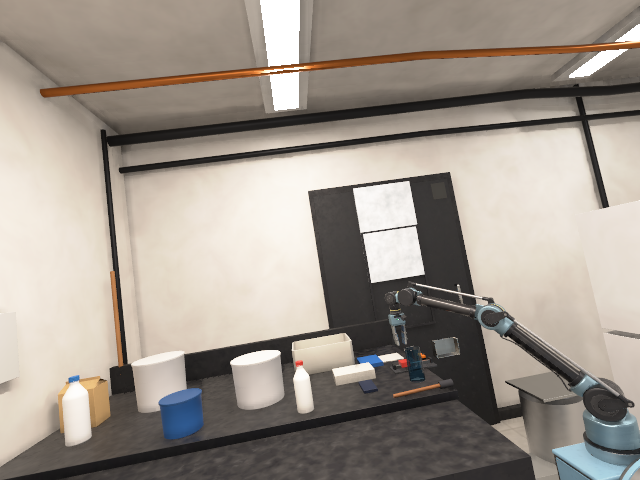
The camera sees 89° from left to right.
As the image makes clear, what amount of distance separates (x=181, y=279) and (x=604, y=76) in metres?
4.532

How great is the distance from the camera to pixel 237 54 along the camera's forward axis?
2126mm

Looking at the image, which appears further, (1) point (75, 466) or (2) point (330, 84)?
(2) point (330, 84)

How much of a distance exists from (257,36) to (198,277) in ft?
6.245

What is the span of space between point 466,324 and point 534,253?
0.989m

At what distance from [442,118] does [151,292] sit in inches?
122.92

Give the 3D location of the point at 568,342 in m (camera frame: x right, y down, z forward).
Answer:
(2.296, 0.947, 2.992)

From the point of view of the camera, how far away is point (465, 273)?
2896 millimetres

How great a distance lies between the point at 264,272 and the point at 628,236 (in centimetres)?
252.0

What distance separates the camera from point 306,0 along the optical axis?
1.719 meters

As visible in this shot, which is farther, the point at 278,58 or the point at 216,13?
the point at 278,58

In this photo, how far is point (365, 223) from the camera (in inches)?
112.58

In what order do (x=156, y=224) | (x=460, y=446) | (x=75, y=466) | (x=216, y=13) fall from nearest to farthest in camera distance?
(x=460, y=446) → (x=75, y=466) → (x=216, y=13) → (x=156, y=224)

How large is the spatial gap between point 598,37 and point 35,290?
4251 mm

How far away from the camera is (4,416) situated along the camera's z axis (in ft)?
4.744

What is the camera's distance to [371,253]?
2.834 metres

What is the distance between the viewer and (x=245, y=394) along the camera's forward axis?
1.596m

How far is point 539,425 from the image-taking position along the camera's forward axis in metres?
2.019

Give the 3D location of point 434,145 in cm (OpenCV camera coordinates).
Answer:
(110.1, -90.8, 311.2)

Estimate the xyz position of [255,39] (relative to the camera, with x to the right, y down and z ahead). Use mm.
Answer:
(-386, -1200, 1938)

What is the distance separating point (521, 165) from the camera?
315.5 centimetres

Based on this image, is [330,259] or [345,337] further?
[330,259]

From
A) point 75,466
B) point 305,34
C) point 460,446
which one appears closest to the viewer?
point 460,446
